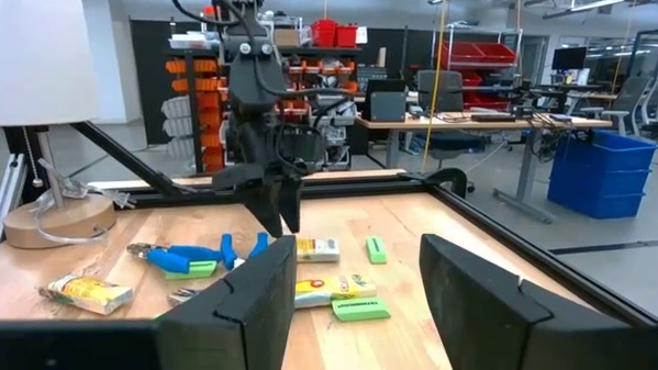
Which one is more distant from the lens: the spot at pixel (49, 74) or the spot at pixel (452, 38)?
the spot at pixel (452, 38)
does the spot at pixel (511, 96) exceed 700 centimetres in distance from the camera
no
The spot at pixel (591, 236) is how far from the camera? A rough figure will do. Write numbers in words.
two hundred fifty-one centimetres
